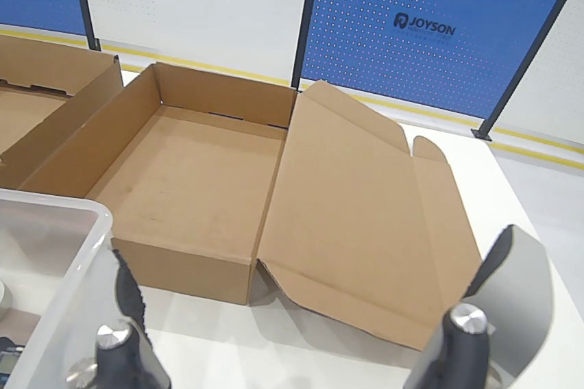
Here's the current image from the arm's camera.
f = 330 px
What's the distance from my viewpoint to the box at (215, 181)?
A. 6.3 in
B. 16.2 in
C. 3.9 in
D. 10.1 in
B.

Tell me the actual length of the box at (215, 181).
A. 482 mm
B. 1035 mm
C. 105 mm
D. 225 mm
A.

